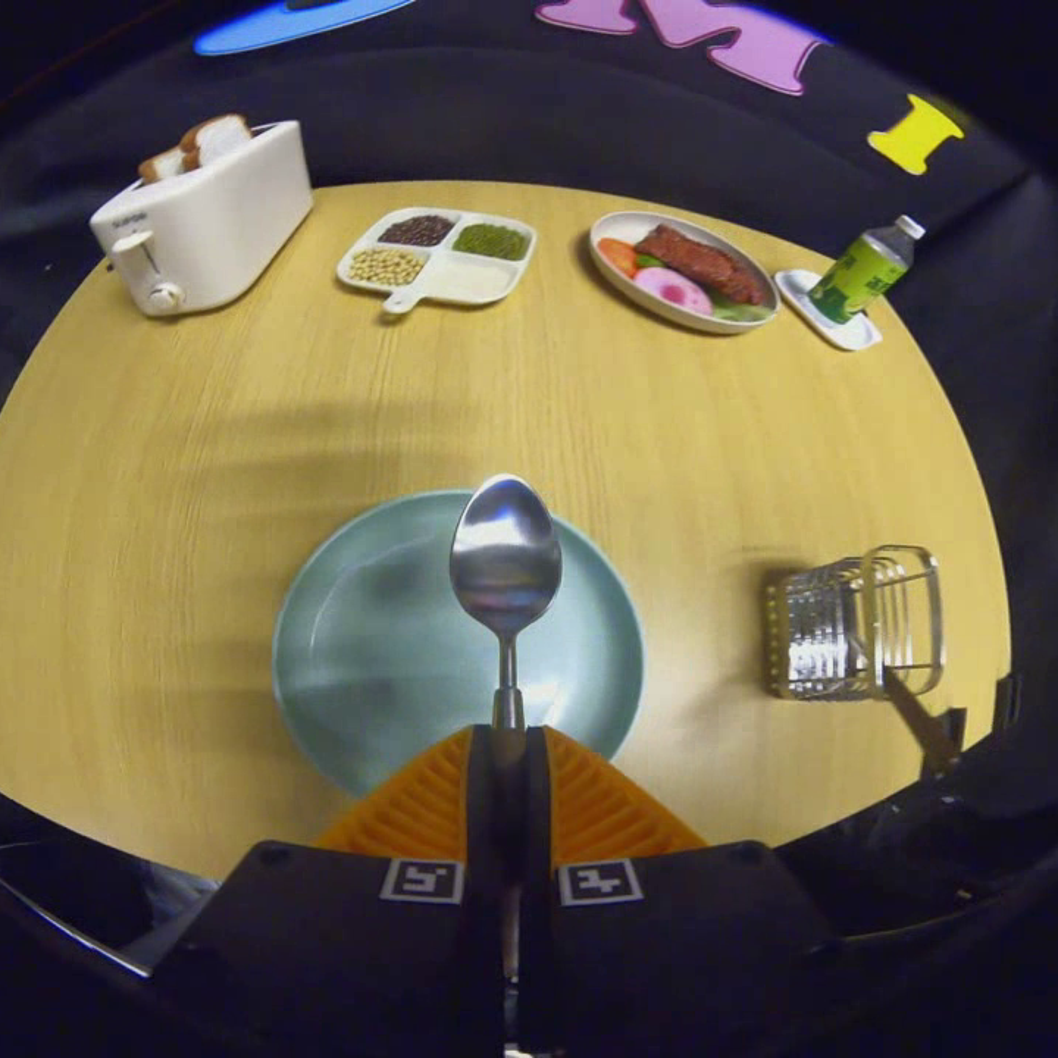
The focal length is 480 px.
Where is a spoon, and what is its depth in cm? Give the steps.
Pixel: (503, 556)
Endpoints: (460, 602), (550, 602)
Size in the image = 550 - 460 = 90 px
True size: about 2.9 cm
Depth = focal length * true size / size in the image = 480 * 2.9 / 90 = 15.5 cm
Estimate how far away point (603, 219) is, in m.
0.372
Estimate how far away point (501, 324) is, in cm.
34.6
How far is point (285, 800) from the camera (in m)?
0.225
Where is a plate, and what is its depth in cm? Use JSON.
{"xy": [385, 659], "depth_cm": 25.4}
